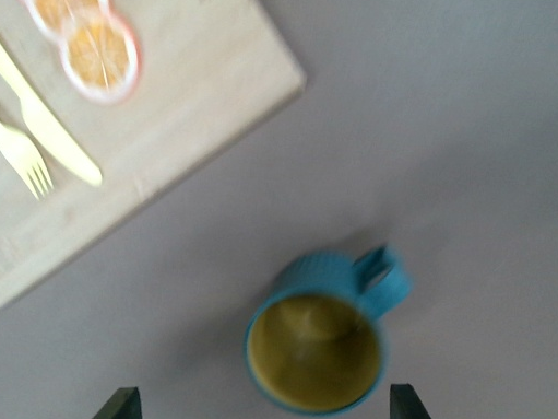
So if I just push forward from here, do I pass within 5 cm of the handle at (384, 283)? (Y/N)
N
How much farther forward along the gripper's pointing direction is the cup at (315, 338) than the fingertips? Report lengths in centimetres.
Along where the gripper points, the separation between its tips and the cup at (315, 338) is 16.3 cm.
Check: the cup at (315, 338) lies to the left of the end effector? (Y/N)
N
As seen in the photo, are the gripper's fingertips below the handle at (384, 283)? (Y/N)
Y.
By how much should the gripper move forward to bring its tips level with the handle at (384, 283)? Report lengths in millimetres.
In the gripper's forward direction, the gap from the tips to the handle at (384, 283) measures 83 mm.
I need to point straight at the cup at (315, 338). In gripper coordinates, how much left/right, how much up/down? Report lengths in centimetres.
To center the cup at (315, 338) on the tool axis, the gripper moves 2.8 cm right and 3.7 cm down.
